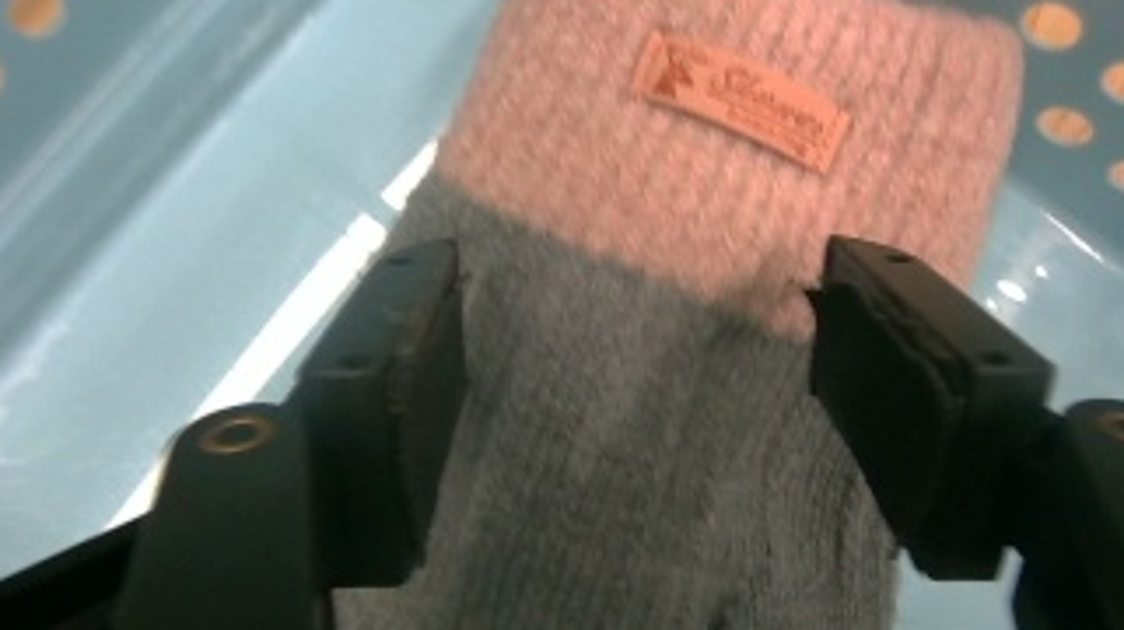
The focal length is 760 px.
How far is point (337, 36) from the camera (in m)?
0.15
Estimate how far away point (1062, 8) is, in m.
0.11
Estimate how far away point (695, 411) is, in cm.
12.1
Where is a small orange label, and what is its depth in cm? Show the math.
Position in the image: (698, 78)
Edges: (641, 54), (837, 139)
Apparent size = √((837 − 641)² + (139 − 54)²) = 214 px
True size ≈ 3.6 cm
Depth = focal length × true size ÷ apparent size = 760 × 3.6 ÷ 214 = 12.8 cm
